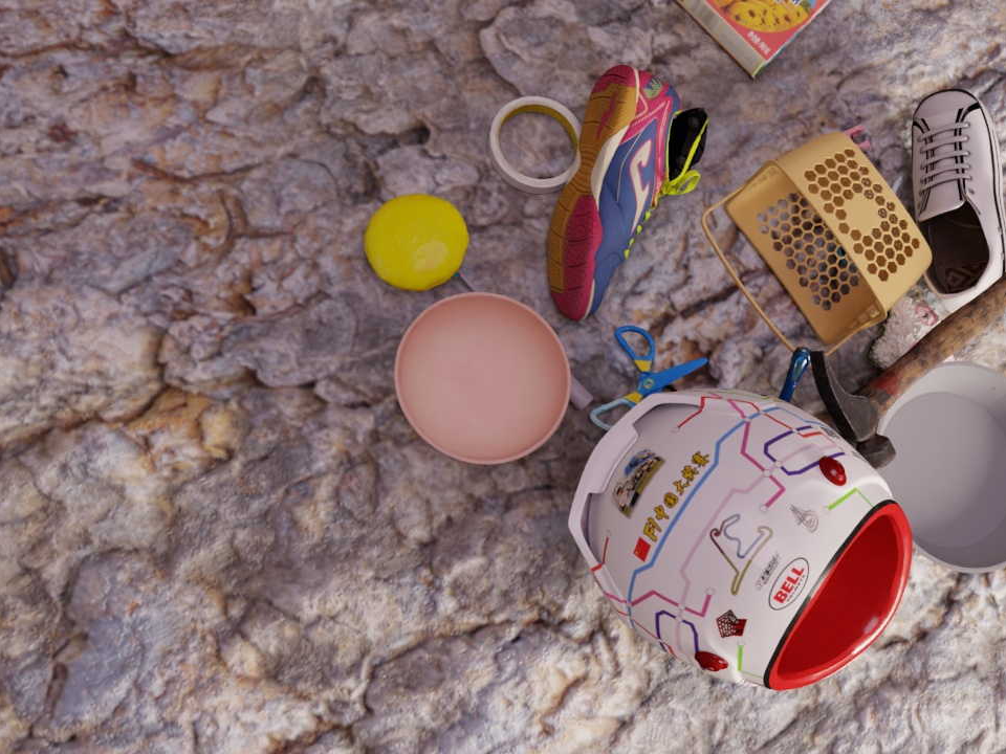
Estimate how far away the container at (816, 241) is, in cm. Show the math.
Edges: (763, 165), (879, 322)
Physical size ~ 19.0 cm
Size in the image = sqrt((879 - 763)**2 + (322 - 165)**2) = 195 px
Focal length ~ 960 px
Depth = focal length * physical size / size in the image = 960 * 19.0 / 195 = 93.5 cm
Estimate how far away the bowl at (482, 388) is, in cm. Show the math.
Edges: (393, 378), (572, 378)
Physical size ~ 15.8 cm
Size in the image = 572 - 393 = 179 px
Depth = focal length * physical size / size in the image = 960 * 15.8 / 179 = 84.7 cm
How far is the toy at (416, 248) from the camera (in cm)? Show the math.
Edges: (363, 242), (469, 242)
Physical size ~ 9.6 cm
Size in the image = 469 - 363 = 106 px
Depth = focal length * physical size / size in the image = 960 * 9.6 / 106 = 86.9 cm
